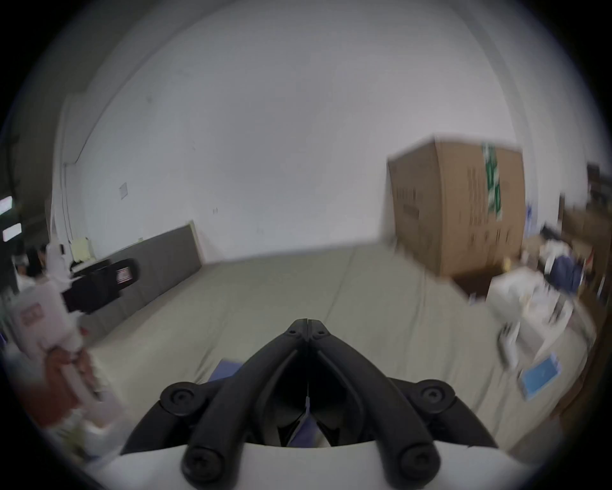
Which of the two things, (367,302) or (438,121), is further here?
(438,121)

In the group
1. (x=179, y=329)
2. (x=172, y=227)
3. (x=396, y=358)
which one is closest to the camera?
(x=396, y=358)

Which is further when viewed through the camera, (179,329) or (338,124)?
(338,124)

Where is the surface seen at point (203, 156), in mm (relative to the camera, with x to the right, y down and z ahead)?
(-783, -679, 1146)

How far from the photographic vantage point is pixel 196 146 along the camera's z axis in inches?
44.31

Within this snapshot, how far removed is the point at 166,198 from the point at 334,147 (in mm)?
1470

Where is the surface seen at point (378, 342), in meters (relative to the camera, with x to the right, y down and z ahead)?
(0.181, 0.244, 0.389)

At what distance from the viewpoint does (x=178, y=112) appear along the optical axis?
103.1 cm

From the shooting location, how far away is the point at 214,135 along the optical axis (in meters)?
1.085

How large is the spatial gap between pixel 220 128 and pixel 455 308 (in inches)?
64.97

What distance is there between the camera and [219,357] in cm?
41.1

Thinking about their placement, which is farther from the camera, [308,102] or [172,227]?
[172,227]

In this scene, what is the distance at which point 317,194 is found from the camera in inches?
44.82

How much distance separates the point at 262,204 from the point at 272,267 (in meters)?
0.460

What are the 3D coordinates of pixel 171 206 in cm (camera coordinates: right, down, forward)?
(-118.5, -34.3, 130.1)

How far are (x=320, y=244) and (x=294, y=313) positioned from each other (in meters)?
0.710

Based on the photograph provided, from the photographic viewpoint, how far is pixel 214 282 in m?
0.964

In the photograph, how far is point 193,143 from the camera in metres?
1.117

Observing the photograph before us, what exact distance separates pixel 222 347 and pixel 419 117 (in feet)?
5.199

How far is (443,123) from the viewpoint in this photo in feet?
2.698

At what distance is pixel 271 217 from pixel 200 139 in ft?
2.860

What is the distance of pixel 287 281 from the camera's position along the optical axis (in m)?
0.822

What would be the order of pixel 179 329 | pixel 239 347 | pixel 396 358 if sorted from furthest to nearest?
1. pixel 179 329
2. pixel 239 347
3. pixel 396 358
